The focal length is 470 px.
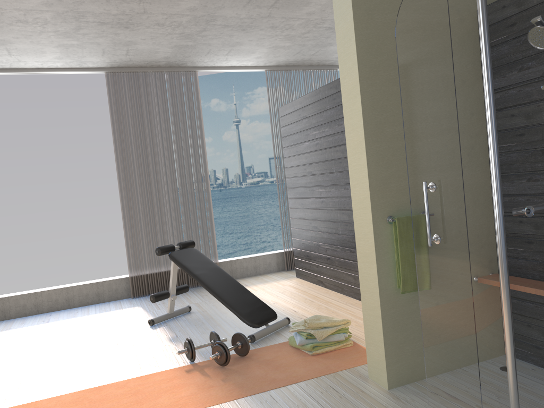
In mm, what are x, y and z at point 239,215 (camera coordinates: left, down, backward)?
(2456, 913, -35999)

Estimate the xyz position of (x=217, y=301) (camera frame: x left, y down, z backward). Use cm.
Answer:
(59, 106, -513)

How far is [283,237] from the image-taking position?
6.40 meters

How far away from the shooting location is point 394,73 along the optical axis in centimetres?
266

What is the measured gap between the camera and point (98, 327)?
4587 mm

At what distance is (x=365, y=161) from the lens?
2.61m

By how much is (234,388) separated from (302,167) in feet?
9.97

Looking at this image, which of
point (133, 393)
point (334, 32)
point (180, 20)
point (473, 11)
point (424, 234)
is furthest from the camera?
point (334, 32)

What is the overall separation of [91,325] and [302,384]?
2690 mm

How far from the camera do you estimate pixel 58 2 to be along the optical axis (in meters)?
3.60

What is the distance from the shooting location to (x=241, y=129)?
35554 millimetres

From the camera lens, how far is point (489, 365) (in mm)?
1961

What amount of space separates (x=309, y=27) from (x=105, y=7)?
6.64ft

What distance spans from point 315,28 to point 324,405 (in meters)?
3.73

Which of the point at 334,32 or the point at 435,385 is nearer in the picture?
the point at 435,385

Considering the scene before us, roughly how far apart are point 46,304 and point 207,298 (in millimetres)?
1877

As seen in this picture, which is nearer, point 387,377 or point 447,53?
point 447,53

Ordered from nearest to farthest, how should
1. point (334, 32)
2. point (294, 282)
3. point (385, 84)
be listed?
1. point (385, 84)
2. point (334, 32)
3. point (294, 282)

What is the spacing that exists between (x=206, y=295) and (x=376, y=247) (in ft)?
10.8

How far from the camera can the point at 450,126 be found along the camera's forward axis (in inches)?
79.2

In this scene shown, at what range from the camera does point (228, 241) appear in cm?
3626

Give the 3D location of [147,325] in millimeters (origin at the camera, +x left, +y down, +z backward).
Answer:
(1185, 1155, -4481)

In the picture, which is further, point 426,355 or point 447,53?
point 426,355
